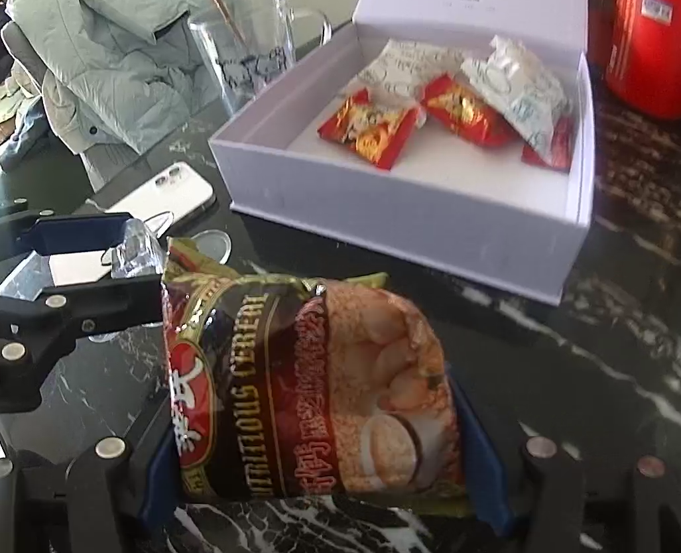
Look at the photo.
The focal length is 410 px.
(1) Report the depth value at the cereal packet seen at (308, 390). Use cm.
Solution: ~8.3 cm
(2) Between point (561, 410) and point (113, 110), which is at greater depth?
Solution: point (113, 110)
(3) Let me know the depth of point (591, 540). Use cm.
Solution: ~12.6 cm
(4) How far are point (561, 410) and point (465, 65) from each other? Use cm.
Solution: ~22.2 cm
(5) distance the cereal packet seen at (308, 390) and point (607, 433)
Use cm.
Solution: ~16.1 cm
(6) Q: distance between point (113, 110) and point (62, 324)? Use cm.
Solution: ~70.1 cm
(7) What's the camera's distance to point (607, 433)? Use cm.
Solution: ~15.4 cm
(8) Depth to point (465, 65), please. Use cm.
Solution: ~24.3 cm
